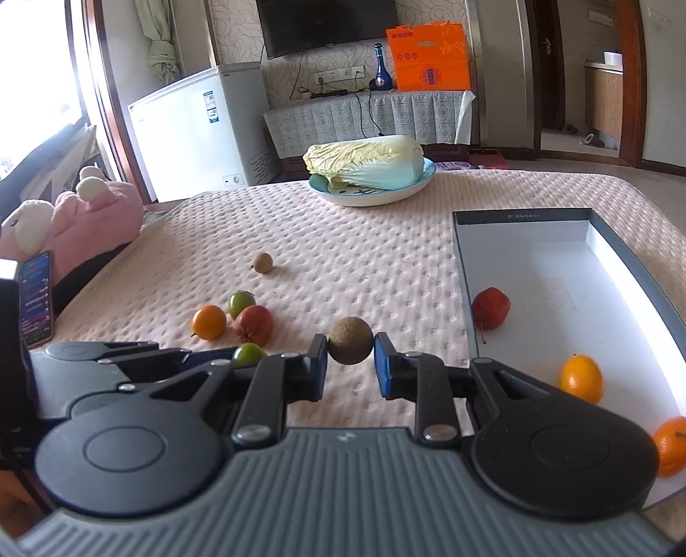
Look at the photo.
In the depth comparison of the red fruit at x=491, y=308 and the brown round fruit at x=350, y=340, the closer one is the brown round fruit.
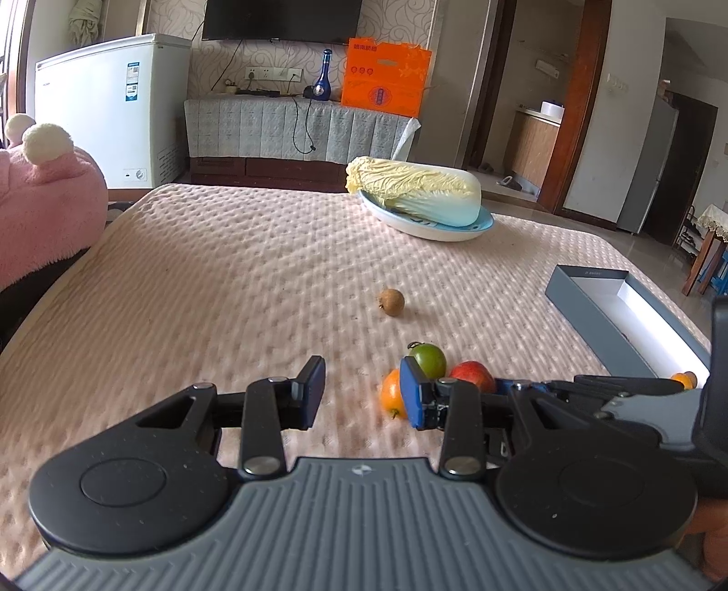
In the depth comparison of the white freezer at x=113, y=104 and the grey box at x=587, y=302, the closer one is the grey box.
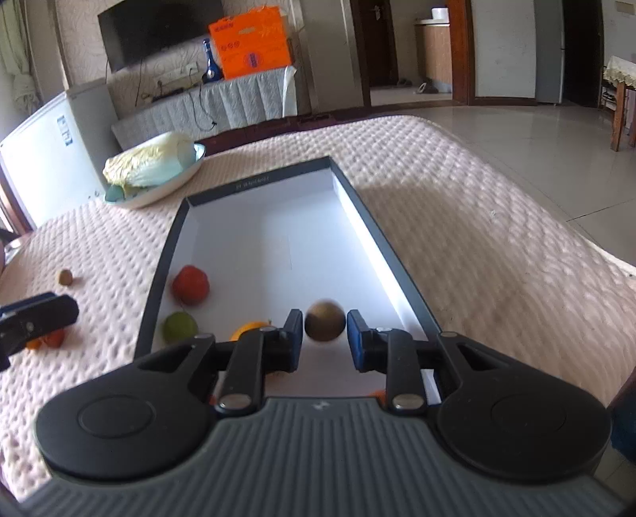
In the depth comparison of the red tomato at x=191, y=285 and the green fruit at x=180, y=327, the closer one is the green fruit.
